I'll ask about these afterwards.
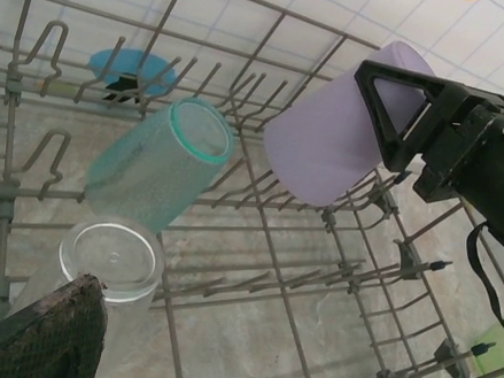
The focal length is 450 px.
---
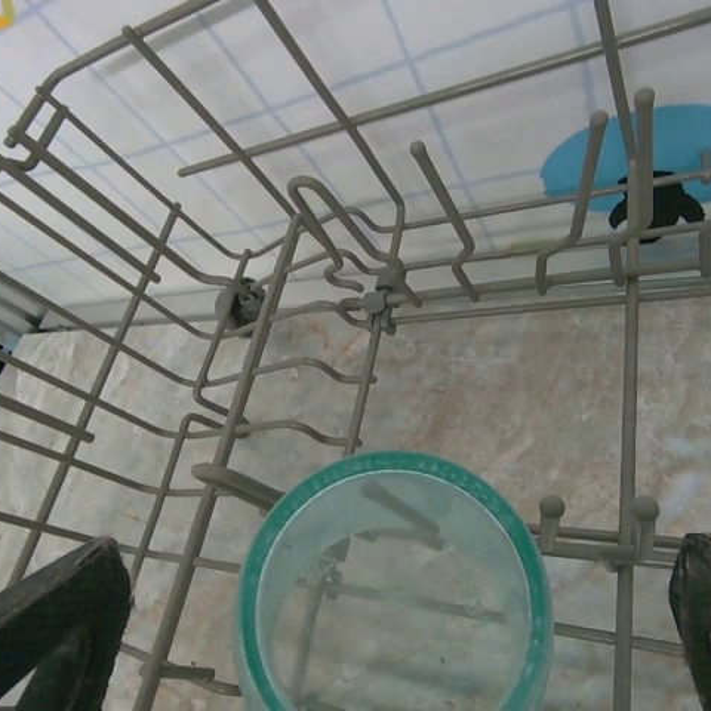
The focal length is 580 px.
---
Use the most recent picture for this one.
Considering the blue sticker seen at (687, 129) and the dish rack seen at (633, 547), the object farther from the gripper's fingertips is the blue sticker.
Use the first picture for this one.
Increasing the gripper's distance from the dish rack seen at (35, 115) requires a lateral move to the right.
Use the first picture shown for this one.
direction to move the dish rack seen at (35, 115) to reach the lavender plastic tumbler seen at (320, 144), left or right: right
